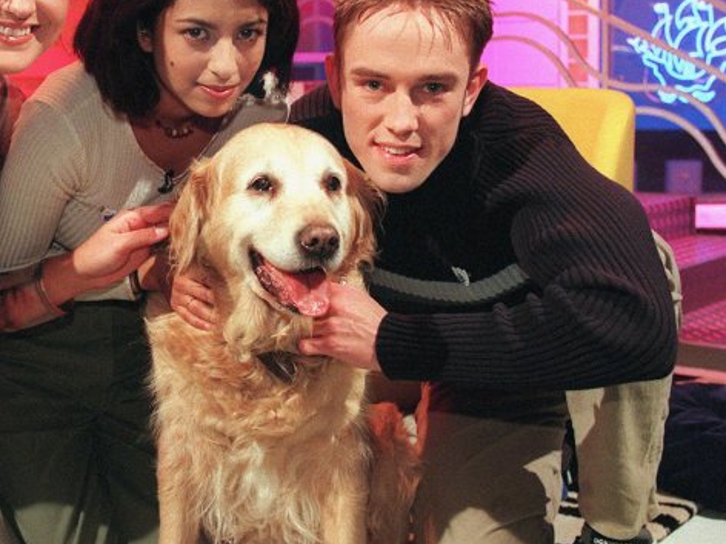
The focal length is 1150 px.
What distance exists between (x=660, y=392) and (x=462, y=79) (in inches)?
27.3

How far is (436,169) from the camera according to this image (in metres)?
2.20

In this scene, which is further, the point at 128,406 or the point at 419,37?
the point at 128,406

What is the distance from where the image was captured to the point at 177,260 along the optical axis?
2.00 m

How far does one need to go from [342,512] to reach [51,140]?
87 cm

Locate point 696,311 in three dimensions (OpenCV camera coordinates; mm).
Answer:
(1390, 161, 5054)

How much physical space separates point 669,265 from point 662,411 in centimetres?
32

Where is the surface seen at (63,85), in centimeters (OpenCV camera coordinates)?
(-58, -37, 218)

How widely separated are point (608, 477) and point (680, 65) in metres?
7.25

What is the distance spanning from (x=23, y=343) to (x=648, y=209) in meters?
3.99

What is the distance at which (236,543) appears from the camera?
2.15 meters

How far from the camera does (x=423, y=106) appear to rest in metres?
2.04

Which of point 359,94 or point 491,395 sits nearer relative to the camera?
point 359,94

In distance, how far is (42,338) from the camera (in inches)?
92.2

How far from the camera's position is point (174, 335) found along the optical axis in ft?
6.61

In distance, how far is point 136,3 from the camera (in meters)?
2.10

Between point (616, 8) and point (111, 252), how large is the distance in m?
7.67

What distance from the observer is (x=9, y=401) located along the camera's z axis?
2.32m

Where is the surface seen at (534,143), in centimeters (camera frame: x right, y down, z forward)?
(31, -23, 213)

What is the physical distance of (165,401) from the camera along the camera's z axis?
207 cm
